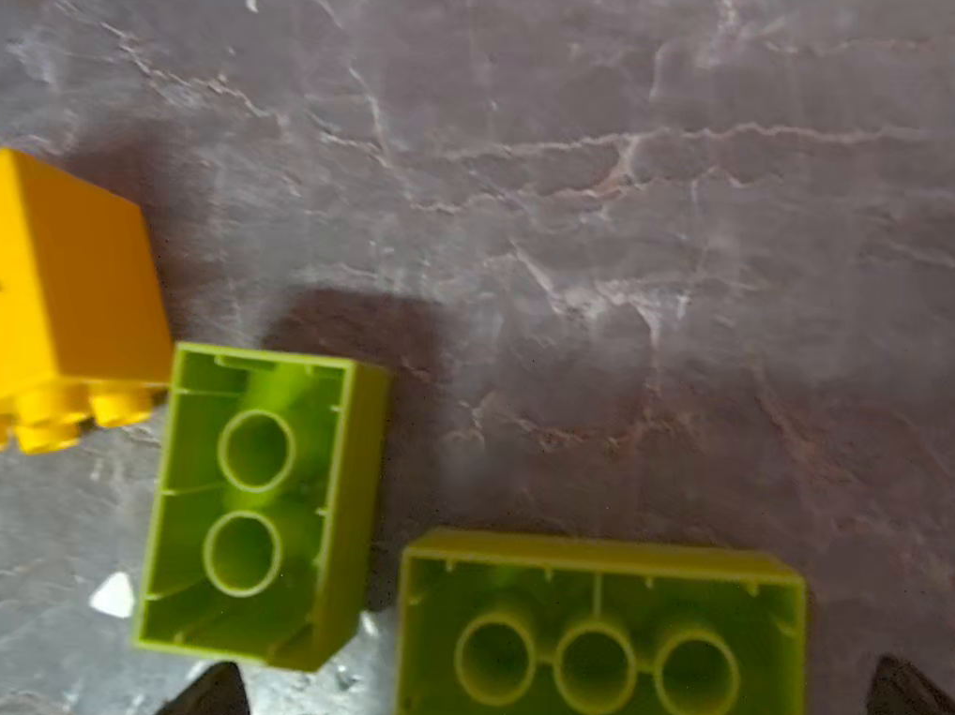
(1) gripper close to the shorter green brick seen at (x=262, y=502): should it move right or left to back off?
Solution: right
(2) Does the shorter green brick seen at (x=262, y=502) need to move down or up in the image so that it reaches the oblong green brick seen at (x=599, y=674)?
Solution: down
(3) To put the oblong green brick seen at (x=599, y=674) where the shorter green brick seen at (x=262, y=502) is, should it go right or left in the photo?
Solution: left
